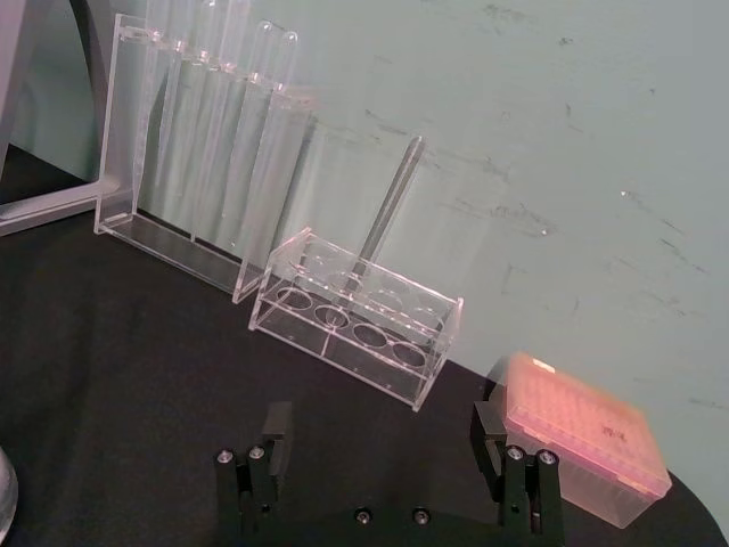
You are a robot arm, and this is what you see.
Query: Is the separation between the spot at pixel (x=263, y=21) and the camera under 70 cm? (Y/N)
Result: Y
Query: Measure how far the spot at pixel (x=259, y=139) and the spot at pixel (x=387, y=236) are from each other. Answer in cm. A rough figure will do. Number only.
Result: 15
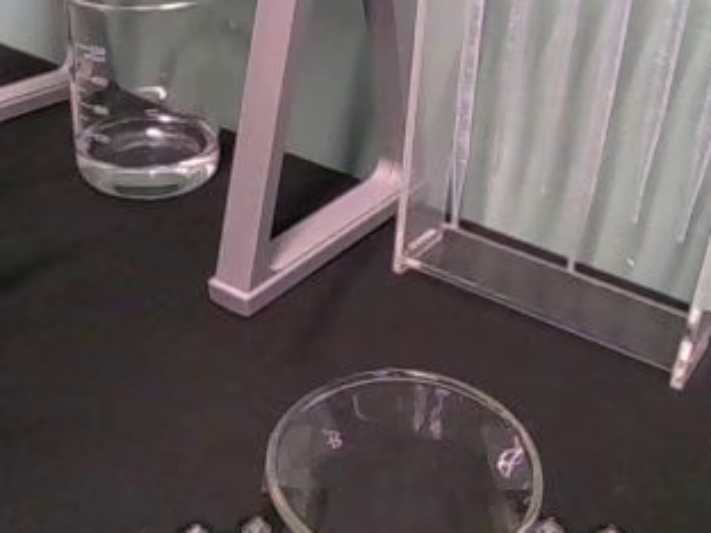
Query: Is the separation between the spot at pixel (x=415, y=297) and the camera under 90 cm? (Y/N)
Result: Y
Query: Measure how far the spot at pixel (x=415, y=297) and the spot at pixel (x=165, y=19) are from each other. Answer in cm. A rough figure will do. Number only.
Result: 20
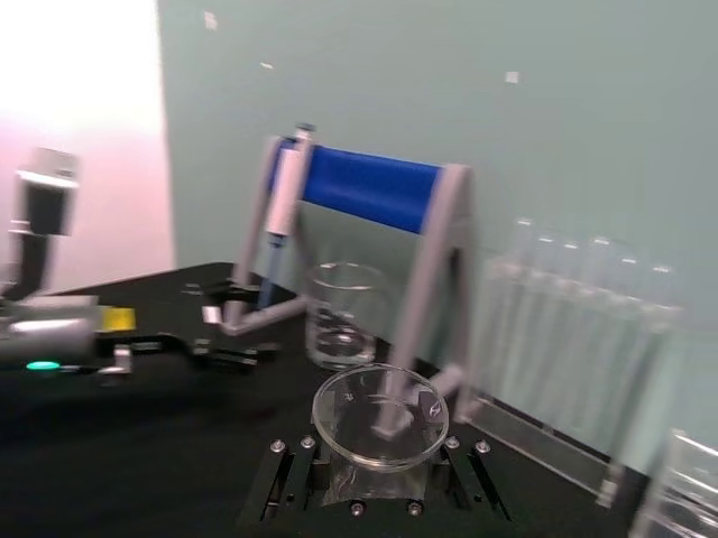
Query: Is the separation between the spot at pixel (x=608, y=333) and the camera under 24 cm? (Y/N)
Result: N
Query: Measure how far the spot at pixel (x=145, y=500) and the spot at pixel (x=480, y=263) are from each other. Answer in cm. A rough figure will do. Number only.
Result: 41
